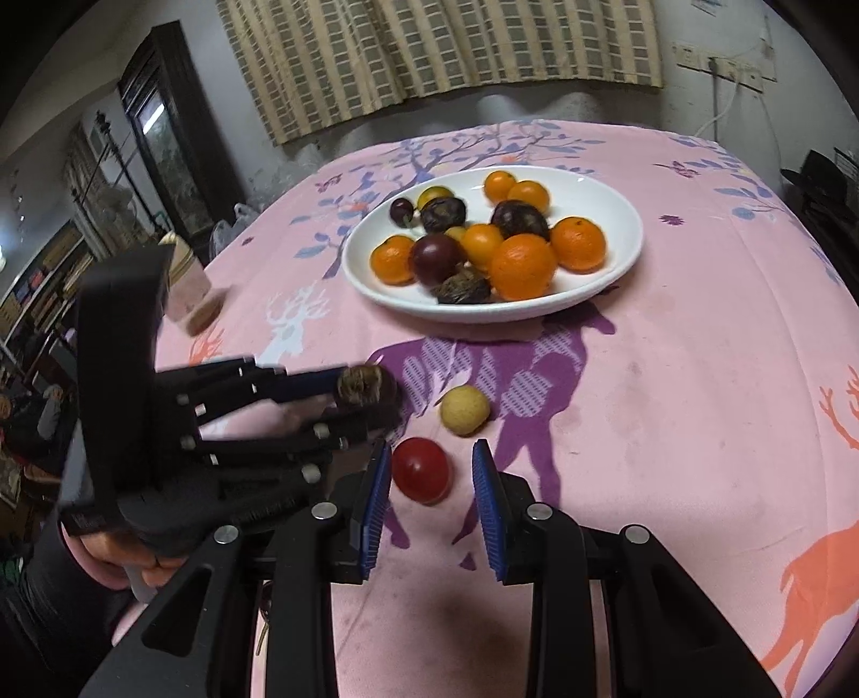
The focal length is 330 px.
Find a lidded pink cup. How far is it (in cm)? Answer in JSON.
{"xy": [188, 290], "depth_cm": 30.8}
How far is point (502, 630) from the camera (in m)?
0.104
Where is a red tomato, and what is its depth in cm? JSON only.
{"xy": [420, 470], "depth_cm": 14.4}
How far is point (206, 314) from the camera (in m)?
0.344
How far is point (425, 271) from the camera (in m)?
0.221
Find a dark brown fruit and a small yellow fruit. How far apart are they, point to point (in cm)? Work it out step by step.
Dark brown fruit: pixel (365, 385), depth ~ 17.9 cm
Small yellow fruit: pixel (465, 409), depth ~ 16.3 cm
Offset across the image ~ 5.4 cm
Depth offset = 17.9 - 16.3 = 1.6 cm
Straight-line distance = sqrt(offset across the image**2 + depth offset**2) = sqrt(5.4**2 + 1.6**2) = 5.6 cm
